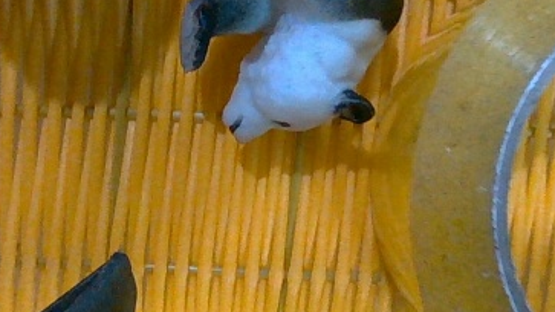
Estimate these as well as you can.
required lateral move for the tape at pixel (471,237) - Right
